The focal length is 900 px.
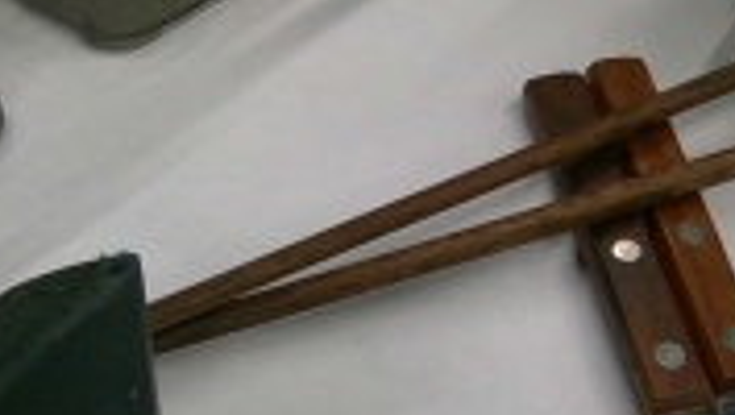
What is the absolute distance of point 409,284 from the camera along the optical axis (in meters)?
0.187

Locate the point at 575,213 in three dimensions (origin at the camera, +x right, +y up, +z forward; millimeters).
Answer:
(44, -1, 185)

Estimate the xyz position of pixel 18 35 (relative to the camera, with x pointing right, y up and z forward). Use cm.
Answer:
(-8.4, 4.2, 23.9)

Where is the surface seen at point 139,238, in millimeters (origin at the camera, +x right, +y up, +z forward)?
(-46, -7, 194)

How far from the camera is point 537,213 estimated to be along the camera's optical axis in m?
0.184

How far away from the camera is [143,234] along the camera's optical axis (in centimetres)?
19.5

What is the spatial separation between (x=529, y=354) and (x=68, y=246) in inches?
3.74

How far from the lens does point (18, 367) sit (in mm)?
68

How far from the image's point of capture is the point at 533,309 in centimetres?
18.3

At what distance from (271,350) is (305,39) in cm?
10.1

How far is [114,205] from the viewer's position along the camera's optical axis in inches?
7.88

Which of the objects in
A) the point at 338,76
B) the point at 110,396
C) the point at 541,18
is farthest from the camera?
the point at 541,18

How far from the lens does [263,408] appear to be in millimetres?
166

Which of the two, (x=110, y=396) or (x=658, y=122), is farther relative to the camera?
(x=658, y=122)

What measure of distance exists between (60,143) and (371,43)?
3.21 inches

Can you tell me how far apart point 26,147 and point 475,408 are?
0.116 metres

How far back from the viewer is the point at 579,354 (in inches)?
6.91

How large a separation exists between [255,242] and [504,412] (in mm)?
64

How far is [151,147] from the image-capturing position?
0.214 m

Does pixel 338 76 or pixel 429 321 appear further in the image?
pixel 338 76

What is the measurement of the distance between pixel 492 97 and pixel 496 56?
18 millimetres

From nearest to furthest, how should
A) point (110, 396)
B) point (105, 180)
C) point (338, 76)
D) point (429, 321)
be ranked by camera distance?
point (110, 396)
point (429, 321)
point (105, 180)
point (338, 76)
